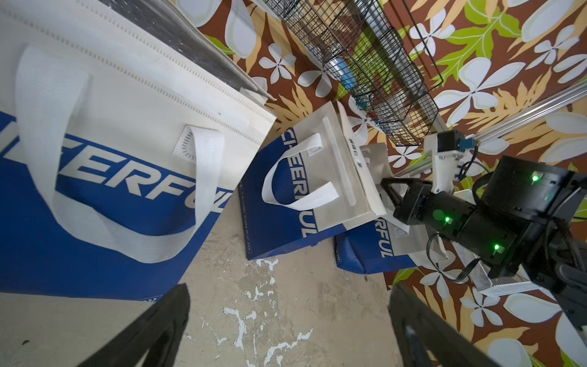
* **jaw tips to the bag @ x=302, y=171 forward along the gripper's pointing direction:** 27 centimeters.
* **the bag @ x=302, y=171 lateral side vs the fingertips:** Right.
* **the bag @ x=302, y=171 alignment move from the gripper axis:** Right by 2 centimeters, down by 6 centimeters.
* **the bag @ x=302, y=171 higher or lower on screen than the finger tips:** Higher.
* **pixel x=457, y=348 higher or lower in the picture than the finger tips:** Lower.
